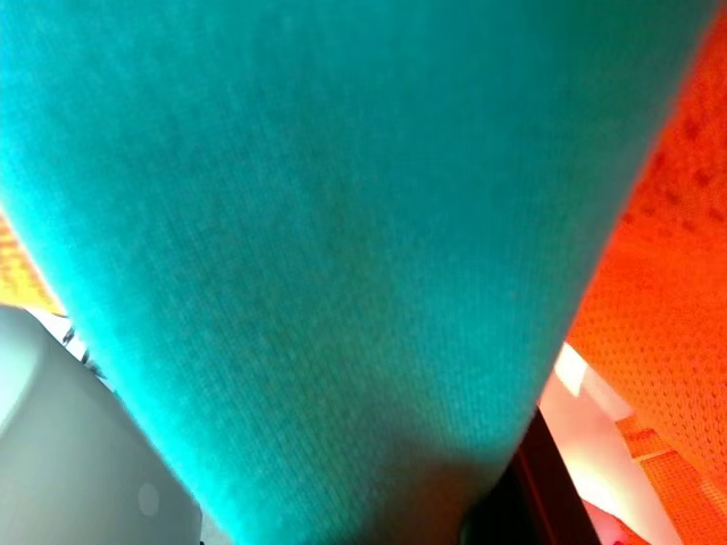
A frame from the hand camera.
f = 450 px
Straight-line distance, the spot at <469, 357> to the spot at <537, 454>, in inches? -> Around 0.9 inches.
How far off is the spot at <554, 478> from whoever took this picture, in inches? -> Around 2.5 inches.
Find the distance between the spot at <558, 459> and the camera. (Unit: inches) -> Around 2.6 inches.
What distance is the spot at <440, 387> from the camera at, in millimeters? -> Around 56 millimeters.
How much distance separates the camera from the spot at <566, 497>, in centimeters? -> Around 6.1 centimeters.
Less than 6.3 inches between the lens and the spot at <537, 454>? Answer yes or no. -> Yes.
